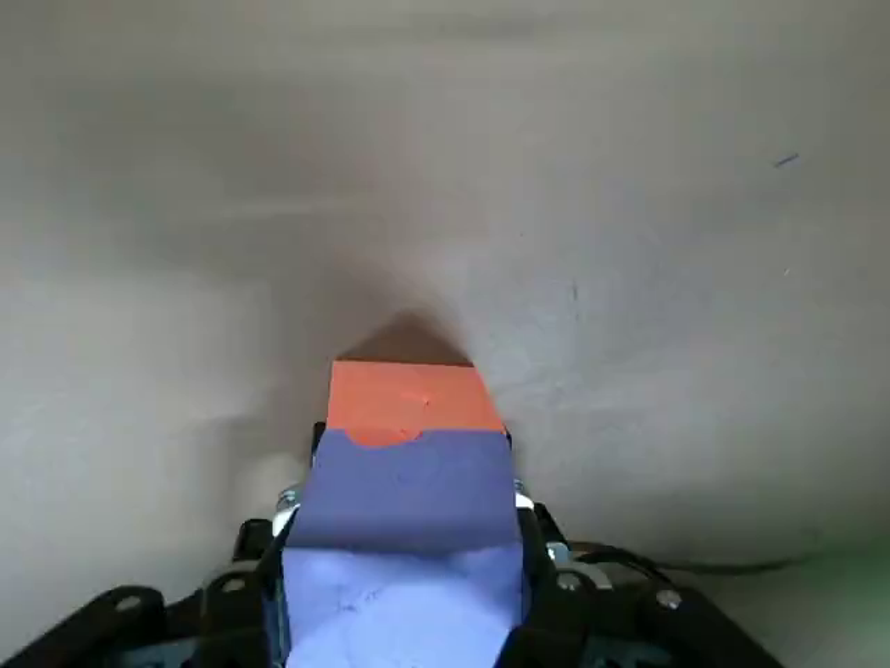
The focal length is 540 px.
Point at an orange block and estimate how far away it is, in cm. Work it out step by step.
Location: (384, 402)
Opposite edges: (329, 402), (496, 409)
Size in pixels = √((496 − 329)² + (409 − 402)²) = 167 px
Real size ≈ 6.0 cm
Distance from the camera = focal length × real size / size in pixels = 540 × 6.0 / 167 = 19.4 cm
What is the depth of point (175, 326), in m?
0.216
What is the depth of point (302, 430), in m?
0.238
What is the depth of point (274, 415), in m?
0.234
